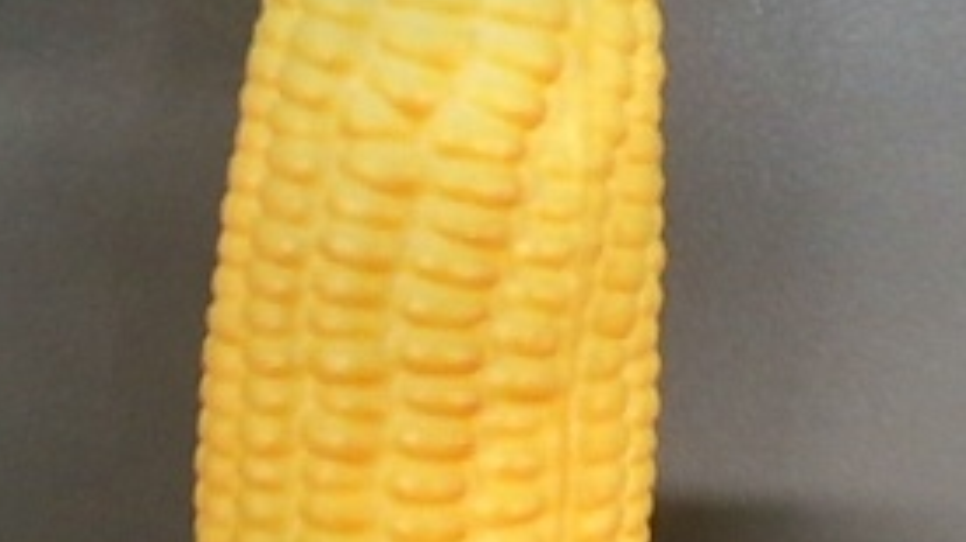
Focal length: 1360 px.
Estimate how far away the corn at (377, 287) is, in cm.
12.7
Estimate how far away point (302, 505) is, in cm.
11.9
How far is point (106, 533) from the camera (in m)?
0.165
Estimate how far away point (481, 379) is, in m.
0.116
